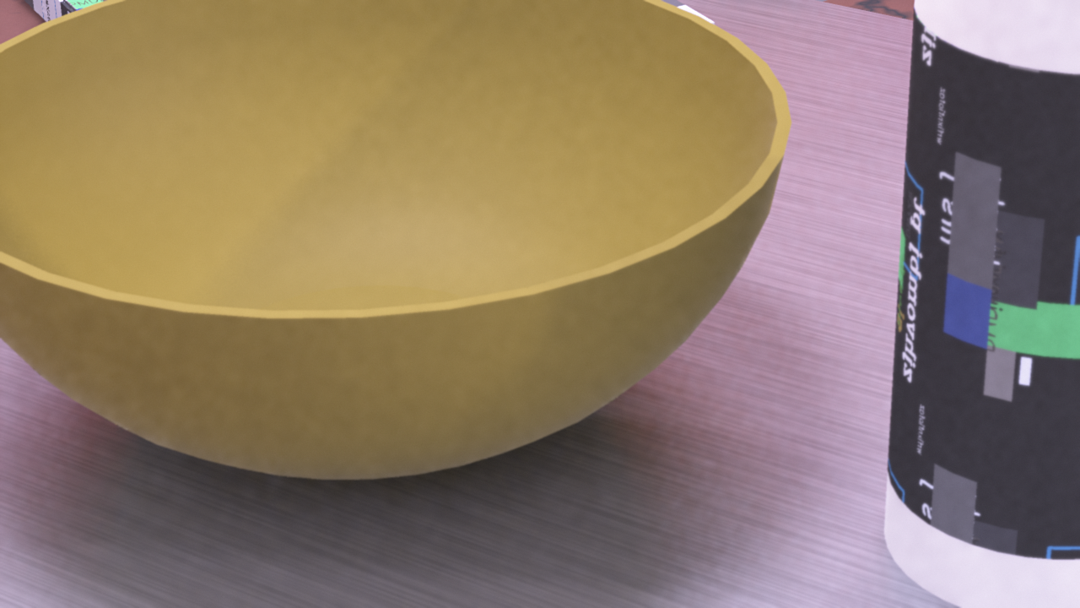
Input: the depth at the bowl at column 371, row 214 (metres)? Tell me briefly.
Output: Close to 0.614 m.
Input: For the surface at column 44, row 259 and the surface at column 299, row 459, which is farther from the camera? Answer in a sentence.
Output: The more distant is the surface at column 44, row 259.
Input: Which object lies further away from the lens, the surface at column 941, row 374 or the surface at column 149, row 151? Tell me briefly.
Output: Probably the surface at column 149, row 151.
Input: Give me the range from the camera to the surface at column 79, row 148. Answer in metres. Tell me briefly.
Output: 0.590 m from the camera.
Input: Determine whether the surface at column 143, row 525 is positioned farther from the camera than the surface at column 332, row 124.
Output: no
Input: what's the real distance the bowl at column 371, row 214 to the surface at column 149, row 151
Answer in metres. Tell me briefly.
Output: Looks like 0.056 m.
Input: Give me the direct distance from the surface at column 44, row 259 to the surface at column 143, row 525. Answer in metres. Tell me briefly.
Output: 0.081 m
Input: Work out how far the surface at column 299, row 459 is from the surface at column 79, row 148. Answer in metres. Tell me briefly.
Output: Approximately 0.134 m.
